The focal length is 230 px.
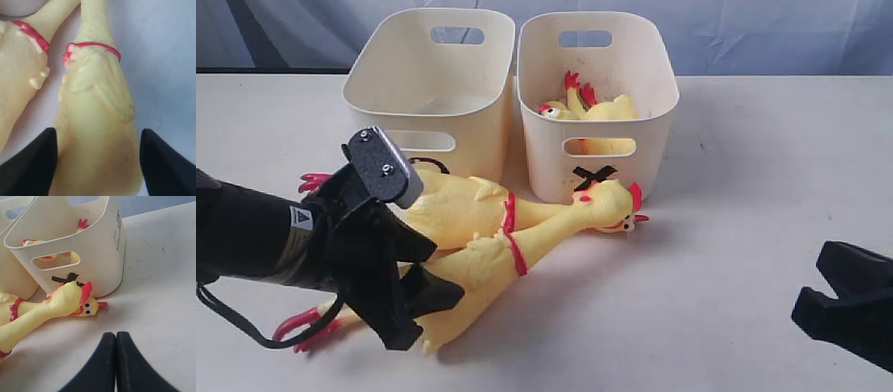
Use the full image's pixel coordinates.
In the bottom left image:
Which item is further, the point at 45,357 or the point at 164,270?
the point at 164,270

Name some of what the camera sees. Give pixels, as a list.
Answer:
- small chicken (75,257)

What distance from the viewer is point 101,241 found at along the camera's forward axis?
34.7 cm

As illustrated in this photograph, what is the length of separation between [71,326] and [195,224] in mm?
345

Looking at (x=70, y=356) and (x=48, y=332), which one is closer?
(x=70, y=356)

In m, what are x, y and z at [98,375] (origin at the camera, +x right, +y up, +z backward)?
(0.000, -0.027, -0.077)

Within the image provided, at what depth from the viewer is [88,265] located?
36.1cm

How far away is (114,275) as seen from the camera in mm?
401

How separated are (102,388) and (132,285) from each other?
357mm

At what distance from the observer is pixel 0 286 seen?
44.6 centimetres

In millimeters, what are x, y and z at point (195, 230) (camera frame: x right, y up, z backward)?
(208, 136, -470)

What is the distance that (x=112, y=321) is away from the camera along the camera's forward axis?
0.374 metres

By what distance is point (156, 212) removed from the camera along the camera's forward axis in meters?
0.579

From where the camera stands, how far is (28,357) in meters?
0.386

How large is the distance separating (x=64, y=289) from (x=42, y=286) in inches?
3.47

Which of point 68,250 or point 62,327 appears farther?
point 62,327

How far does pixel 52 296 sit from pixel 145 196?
50.4 centimetres

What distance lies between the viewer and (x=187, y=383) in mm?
267
